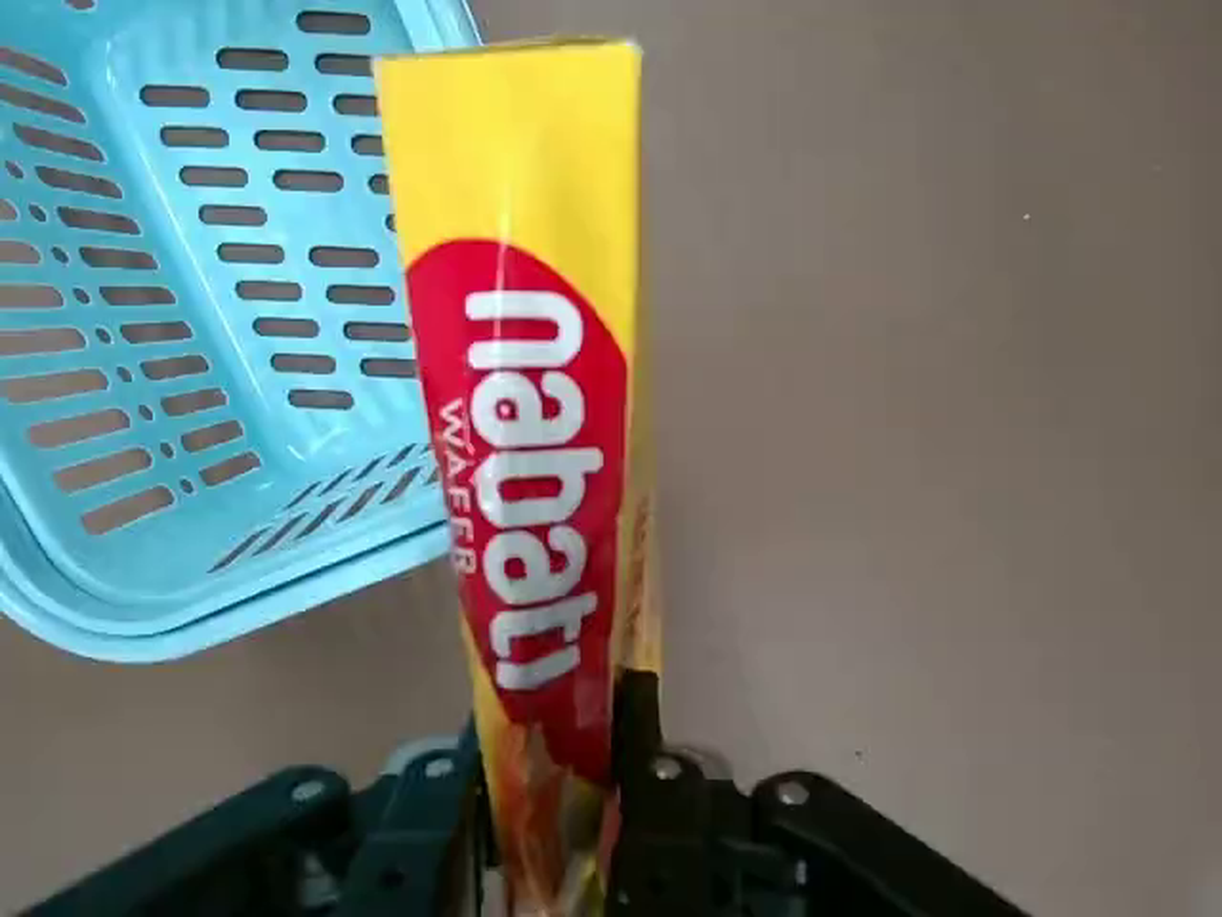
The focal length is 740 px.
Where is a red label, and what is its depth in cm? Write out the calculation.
Position in the image: (524, 373)
Endpoints: (451, 524), (622, 494)
Span in the image = sqrt((622 - 451)^2 + (524 - 494)^2) = 174 px
Physical span: about 2.1 cm
Distance = focal length * physical span / span in the image = 740 * 2.1 / 174 = 8.9 cm
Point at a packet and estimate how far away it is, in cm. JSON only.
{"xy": [516, 138], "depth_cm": 7.6}
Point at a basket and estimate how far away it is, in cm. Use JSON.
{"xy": [218, 469], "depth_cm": 37.4}
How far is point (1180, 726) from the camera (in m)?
0.470
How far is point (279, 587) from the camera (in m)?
0.265
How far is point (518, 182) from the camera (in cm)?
7.8
